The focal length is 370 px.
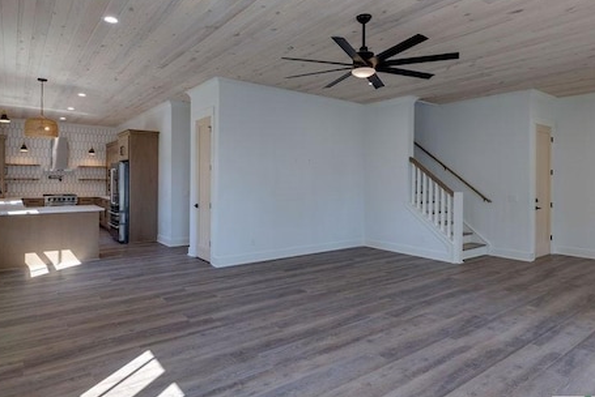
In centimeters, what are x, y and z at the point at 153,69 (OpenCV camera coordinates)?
(-204, -182, 508)

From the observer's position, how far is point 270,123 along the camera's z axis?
6299mm

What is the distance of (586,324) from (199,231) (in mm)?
5259

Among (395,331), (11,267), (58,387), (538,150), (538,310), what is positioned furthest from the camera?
(538,150)

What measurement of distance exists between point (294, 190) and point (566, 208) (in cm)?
504

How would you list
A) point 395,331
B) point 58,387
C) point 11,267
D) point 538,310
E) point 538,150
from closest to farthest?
1. point 58,387
2. point 395,331
3. point 538,310
4. point 11,267
5. point 538,150

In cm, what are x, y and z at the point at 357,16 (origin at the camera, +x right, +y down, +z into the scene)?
(55, -171, 344)

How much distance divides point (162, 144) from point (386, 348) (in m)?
6.29

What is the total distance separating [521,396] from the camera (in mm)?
2587

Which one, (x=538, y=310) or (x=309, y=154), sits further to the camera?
(x=309, y=154)

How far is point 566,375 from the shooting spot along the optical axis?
288 cm

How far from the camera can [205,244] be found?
6.25 m

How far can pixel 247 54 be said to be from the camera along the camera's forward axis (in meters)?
4.50

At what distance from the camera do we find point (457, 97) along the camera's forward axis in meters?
7.10

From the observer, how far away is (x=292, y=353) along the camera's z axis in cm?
307

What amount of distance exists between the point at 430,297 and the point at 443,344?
1319mm

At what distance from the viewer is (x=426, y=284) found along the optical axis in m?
5.15

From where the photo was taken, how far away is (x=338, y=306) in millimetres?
4192

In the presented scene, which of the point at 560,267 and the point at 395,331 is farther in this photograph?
the point at 560,267

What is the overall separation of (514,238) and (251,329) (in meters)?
5.44

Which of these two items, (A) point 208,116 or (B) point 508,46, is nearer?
(B) point 508,46

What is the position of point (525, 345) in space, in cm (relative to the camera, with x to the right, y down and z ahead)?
(190, 123, 336)

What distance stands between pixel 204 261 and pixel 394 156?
160 inches
